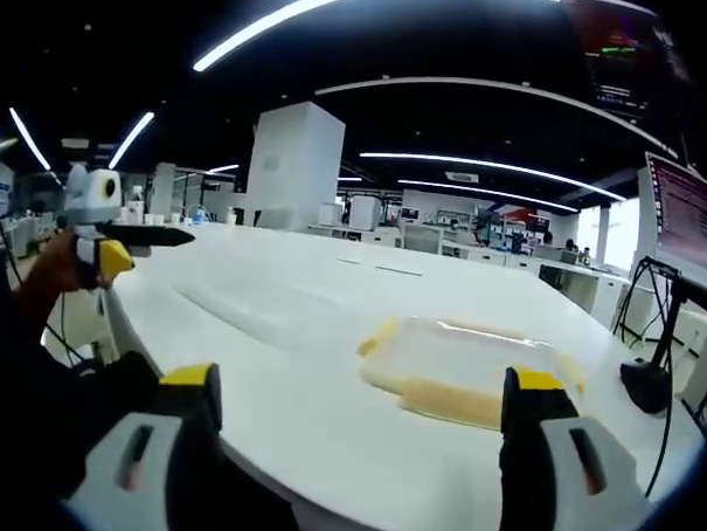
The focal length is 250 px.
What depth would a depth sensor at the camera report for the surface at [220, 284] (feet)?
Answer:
1.2 feet
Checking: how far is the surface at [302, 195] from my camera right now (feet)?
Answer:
10.8 feet
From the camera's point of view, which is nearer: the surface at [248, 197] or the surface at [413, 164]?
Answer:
The surface at [248, 197]
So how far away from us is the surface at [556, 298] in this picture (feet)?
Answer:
1.6 feet
